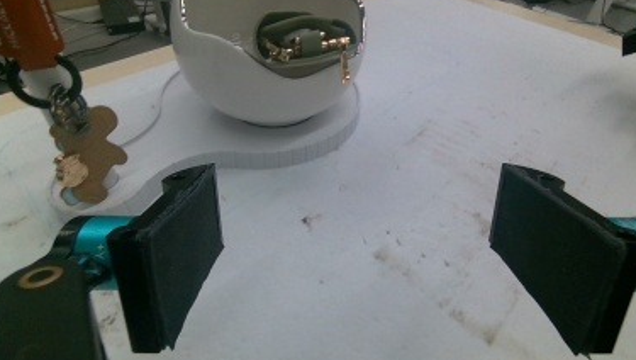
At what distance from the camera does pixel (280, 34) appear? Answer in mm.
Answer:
214
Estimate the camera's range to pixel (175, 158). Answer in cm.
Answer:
24.9
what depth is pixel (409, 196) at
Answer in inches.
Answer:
9.9
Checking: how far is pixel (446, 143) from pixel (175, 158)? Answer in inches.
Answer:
8.2
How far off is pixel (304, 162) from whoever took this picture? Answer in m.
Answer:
0.272
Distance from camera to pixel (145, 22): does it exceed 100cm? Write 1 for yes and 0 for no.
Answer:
1
